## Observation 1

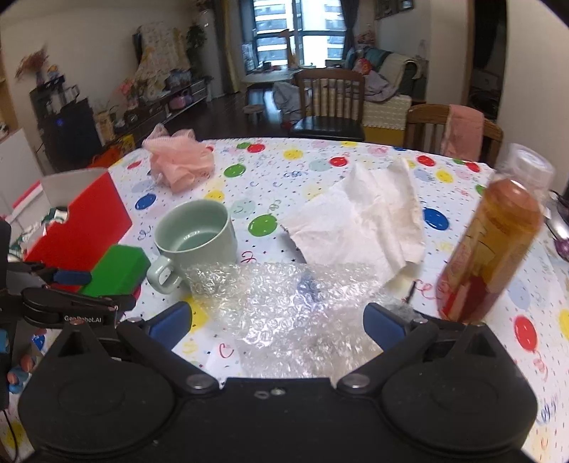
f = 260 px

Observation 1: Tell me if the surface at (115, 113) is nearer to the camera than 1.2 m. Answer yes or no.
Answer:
No.
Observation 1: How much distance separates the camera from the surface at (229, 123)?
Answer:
2.9 m.
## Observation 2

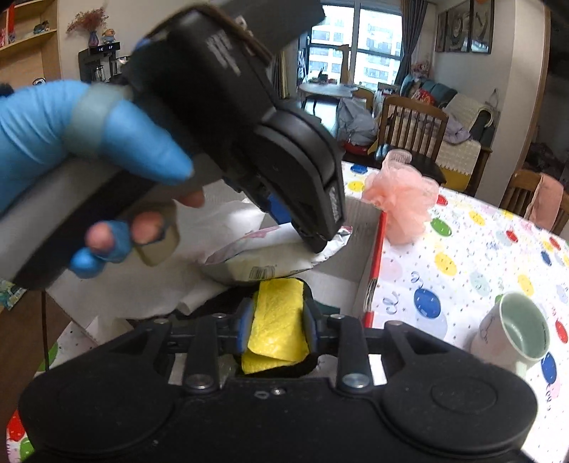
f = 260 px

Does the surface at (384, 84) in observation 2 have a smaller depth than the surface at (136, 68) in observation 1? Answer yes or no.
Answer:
No.
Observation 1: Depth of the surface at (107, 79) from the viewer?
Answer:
2.1 m.
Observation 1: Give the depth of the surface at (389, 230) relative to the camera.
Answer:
0.3 m.
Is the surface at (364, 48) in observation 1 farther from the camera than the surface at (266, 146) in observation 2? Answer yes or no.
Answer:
Yes.
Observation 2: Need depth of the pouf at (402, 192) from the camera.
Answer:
0.3 m.
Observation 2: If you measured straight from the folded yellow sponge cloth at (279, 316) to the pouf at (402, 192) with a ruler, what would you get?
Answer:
0.3 m.
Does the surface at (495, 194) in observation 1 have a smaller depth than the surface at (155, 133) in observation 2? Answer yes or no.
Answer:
No.
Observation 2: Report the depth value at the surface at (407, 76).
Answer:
3.2 m.
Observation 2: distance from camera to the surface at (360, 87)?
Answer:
3.5 m.
